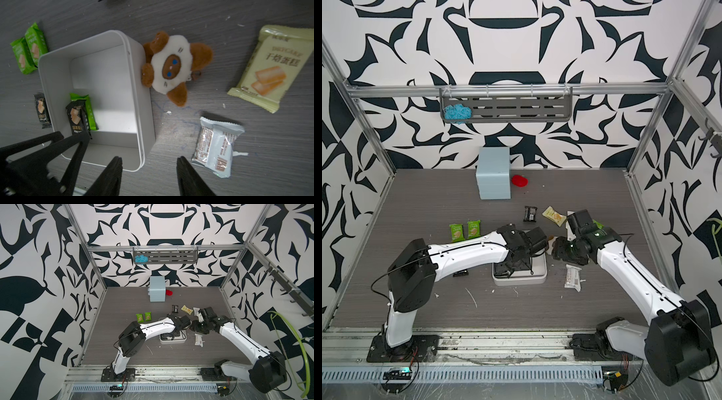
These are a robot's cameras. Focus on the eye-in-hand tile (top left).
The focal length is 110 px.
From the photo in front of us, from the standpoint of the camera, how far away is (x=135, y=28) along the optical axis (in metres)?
0.186

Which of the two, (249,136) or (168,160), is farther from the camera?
(168,160)

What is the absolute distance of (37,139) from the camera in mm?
151

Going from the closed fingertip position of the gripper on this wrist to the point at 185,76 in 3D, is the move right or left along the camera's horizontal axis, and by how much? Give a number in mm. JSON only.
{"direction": "right", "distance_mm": 42}

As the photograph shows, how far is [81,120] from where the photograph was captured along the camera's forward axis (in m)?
0.217

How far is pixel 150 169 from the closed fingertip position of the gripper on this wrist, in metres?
0.155

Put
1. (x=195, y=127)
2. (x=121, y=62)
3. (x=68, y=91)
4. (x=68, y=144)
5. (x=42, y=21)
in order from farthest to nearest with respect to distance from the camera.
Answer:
(x=42, y=21) > (x=68, y=91) > (x=121, y=62) > (x=195, y=127) > (x=68, y=144)

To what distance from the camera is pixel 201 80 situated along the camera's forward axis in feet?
0.540

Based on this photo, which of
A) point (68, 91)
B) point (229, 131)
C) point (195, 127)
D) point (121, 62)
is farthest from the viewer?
point (68, 91)

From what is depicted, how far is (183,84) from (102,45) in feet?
0.468

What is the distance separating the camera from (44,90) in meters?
0.195

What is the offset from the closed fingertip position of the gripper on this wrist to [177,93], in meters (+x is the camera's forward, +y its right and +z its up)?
(0.050, 0.031, 0.056)

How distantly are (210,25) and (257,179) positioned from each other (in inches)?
8.58

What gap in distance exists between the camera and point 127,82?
205mm

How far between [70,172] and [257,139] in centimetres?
24.5

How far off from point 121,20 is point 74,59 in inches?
5.11

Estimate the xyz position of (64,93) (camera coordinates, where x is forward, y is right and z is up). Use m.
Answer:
(0.223, -0.179, 0.009)

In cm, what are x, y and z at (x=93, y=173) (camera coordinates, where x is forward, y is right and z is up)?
(29.2, -15.8, -18.7)

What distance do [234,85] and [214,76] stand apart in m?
0.027

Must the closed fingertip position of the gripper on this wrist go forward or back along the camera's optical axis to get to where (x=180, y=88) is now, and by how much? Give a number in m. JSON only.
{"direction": "forward", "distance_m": 0.047}

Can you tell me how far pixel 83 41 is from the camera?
15.1 centimetres

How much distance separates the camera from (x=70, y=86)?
23.7cm

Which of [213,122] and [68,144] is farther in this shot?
[213,122]

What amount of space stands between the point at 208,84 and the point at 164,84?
2.65 inches

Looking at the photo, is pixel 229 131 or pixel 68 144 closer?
pixel 68 144

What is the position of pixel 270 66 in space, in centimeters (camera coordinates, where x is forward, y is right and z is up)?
(12.5, 13.4, 3.4)

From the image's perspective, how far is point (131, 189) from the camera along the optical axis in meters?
0.256
